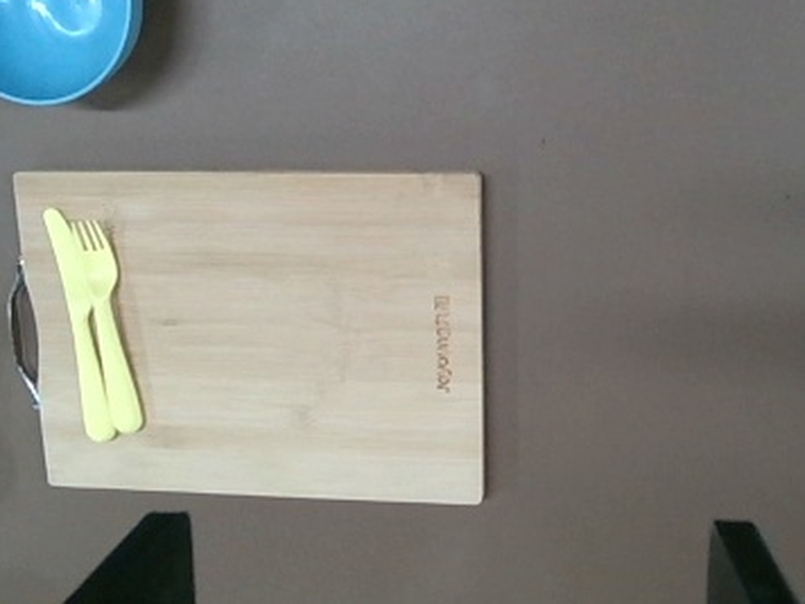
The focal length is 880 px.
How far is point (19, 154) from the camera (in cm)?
61.8
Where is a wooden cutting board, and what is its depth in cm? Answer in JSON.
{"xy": [301, 308], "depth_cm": 61.2}
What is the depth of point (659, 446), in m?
0.621
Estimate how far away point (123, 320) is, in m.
0.625
